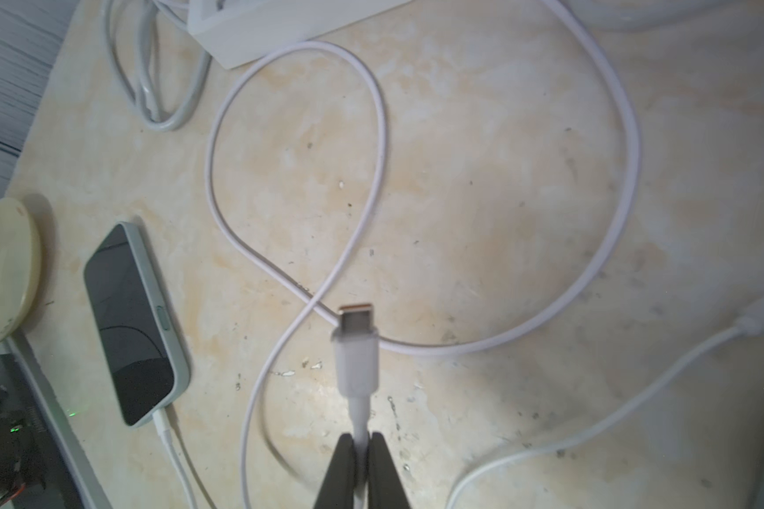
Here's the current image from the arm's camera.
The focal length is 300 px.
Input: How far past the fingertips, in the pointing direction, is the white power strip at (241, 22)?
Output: 0.167 metres.
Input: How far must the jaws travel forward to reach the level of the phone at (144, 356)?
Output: 0.109 metres.
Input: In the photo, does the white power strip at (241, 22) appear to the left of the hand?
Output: Yes.
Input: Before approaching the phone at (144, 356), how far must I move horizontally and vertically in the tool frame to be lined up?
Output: 0.166 metres left, 0.068 metres down.
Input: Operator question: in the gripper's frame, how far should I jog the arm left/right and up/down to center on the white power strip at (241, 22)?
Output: 0.078 metres left, 0.133 metres up.
